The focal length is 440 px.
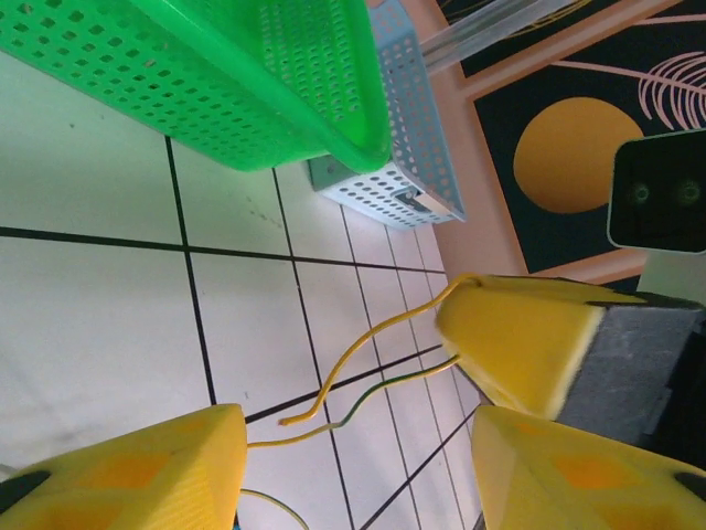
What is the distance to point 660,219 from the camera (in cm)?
15.8

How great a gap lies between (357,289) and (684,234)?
281mm

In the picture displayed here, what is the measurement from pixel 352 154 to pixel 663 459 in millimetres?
198

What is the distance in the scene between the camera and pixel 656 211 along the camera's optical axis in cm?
15.9

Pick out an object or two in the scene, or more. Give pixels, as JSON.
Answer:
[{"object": "yellow wire", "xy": [361, 340]}]

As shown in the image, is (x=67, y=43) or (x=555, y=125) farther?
(x=555, y=125)

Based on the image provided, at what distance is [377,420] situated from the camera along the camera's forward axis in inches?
14.57

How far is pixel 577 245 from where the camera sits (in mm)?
652

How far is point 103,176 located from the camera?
211 millimetres

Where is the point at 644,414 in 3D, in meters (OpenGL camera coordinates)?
(0.083, -0.041, -0.122)

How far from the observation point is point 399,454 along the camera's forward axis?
1.263 ft

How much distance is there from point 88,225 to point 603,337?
8.16 inches

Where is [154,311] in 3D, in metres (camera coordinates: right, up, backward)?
(-0.097, -0.022, -0.215)

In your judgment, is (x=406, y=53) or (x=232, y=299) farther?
(x=406, y=53)

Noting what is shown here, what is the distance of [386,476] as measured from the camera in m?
0.356

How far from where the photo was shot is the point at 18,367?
15.8 centimetres

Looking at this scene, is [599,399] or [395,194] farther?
[395,194]

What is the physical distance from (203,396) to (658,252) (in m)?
0.220
